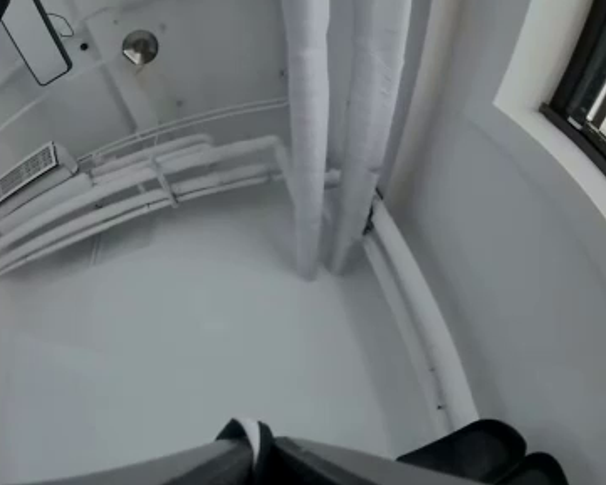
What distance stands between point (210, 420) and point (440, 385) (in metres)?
1.129

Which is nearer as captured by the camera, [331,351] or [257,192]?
[331,351]

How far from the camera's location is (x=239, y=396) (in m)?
1.144

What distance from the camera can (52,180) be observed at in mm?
1373

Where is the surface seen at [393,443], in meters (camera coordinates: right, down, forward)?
(0.512, 0.986, 1.015)

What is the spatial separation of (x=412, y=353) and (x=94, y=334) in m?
1.975

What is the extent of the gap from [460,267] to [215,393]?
1.346 meters

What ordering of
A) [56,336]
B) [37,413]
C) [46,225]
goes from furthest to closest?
[46,225]
[56,336]
[37,413]

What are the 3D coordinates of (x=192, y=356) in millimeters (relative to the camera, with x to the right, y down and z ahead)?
(-644, 648, 1274)

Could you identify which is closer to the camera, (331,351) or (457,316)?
(457,316)

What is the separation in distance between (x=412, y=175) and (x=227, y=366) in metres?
1.382

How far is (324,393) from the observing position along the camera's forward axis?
117.9cm

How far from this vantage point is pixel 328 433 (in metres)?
1.046

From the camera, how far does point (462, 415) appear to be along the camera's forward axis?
2.317ft

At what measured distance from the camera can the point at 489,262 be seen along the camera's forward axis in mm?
845

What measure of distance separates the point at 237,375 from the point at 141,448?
0.722 m

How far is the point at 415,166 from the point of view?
1193mm

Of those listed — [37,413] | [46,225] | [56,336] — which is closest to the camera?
[37,413]

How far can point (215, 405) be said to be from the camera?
1.105 m

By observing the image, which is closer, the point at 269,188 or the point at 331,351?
the point at 331,351

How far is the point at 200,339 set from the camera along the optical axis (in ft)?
4.406

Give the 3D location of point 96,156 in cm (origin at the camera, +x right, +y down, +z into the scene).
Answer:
(-153.8, -76.5, 162.1)

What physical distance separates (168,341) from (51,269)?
1.643 m
